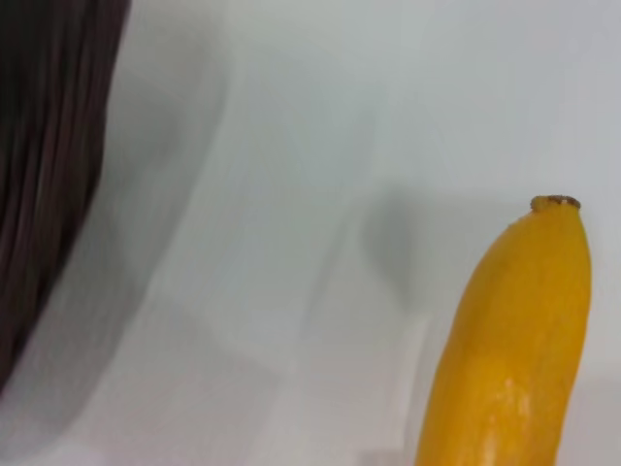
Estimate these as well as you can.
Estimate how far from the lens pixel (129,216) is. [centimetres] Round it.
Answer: 27 centimetres
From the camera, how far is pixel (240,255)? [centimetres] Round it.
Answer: 27 centimetres
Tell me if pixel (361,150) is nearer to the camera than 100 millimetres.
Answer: nope
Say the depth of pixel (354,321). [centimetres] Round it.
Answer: 27 centimetres
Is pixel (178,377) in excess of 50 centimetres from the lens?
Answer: nope
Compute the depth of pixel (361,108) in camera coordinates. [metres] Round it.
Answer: 0.30 metres
